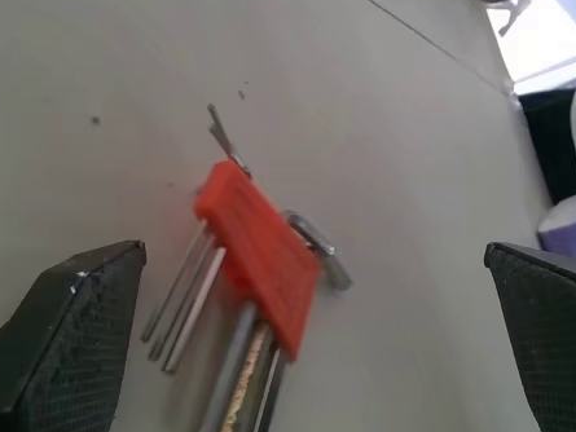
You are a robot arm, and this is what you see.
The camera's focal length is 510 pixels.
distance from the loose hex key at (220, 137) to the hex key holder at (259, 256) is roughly 1.4 inches
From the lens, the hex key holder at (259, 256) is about 4.6 inches away.
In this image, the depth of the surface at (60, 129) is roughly 3.8 inches.
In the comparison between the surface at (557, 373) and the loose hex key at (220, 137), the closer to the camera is the surface at (557, 373).
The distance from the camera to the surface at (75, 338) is 2.6 inches.
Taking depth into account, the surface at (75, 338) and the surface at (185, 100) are 3.0 inches apart.
